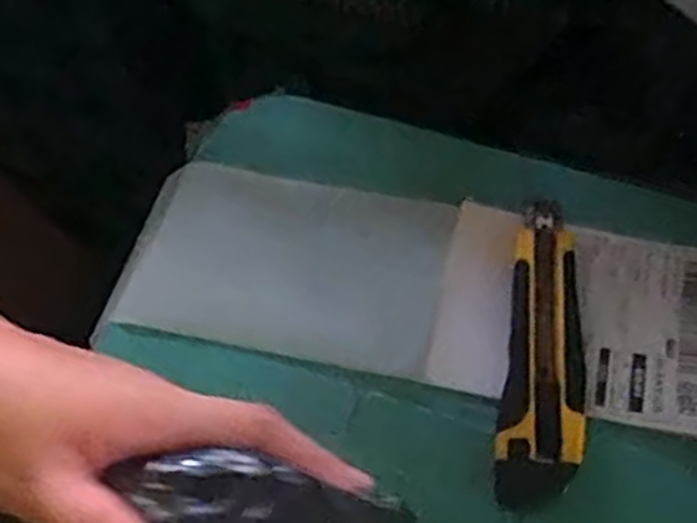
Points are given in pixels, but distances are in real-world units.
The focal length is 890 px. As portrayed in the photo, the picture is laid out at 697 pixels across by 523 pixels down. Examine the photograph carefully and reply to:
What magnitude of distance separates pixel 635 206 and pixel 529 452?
15.4cm

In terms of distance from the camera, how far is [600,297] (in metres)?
0.453

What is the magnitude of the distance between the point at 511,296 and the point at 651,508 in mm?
118

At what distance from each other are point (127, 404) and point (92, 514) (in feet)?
0.129

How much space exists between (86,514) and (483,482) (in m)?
0.198

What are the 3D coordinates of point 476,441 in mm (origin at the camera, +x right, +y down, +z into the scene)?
(60, 85, 418)

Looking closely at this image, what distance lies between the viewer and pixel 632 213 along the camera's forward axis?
0.472m

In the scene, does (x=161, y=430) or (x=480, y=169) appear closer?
(x=161, y=430)

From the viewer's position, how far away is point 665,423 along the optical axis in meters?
0.422

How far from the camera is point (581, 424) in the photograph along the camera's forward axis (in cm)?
40.9

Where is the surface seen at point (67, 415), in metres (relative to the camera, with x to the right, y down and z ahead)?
(-0.090, 0.049, 0.288)

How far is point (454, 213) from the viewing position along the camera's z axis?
46.6 cm

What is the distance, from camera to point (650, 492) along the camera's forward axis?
0.402 m

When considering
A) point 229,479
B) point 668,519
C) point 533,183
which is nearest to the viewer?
point 229,479

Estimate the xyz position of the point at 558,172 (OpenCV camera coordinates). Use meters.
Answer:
(0.116, -0.049, 0.486)

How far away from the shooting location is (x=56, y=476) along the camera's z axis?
0.277 m

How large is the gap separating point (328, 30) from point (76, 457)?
0.483 metres

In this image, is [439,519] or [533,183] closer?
[439,519]

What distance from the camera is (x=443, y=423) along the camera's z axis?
42.5cm

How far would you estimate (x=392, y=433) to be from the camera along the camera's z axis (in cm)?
42.5

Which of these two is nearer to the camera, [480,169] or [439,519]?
[439,519]

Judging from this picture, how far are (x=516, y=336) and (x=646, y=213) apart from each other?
4.15 inches

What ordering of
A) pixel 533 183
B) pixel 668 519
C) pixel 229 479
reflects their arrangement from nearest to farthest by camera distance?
pixel 229 479
pixel 668 519
pixel 533 183
